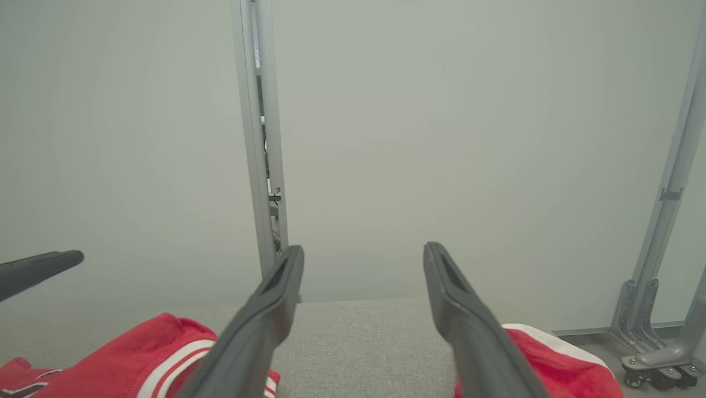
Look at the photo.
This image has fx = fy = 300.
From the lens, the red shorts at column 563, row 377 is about 235 millimeters away.
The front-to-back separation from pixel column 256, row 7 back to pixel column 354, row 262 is 128 millimeters.
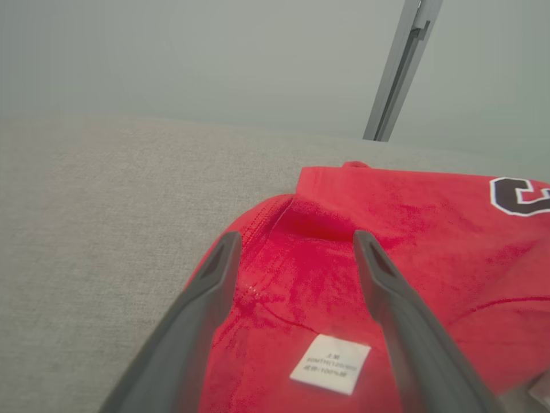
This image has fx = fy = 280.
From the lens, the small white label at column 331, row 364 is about 122 millimeters away.
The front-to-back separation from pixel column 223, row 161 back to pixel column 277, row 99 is 302 millimeters.
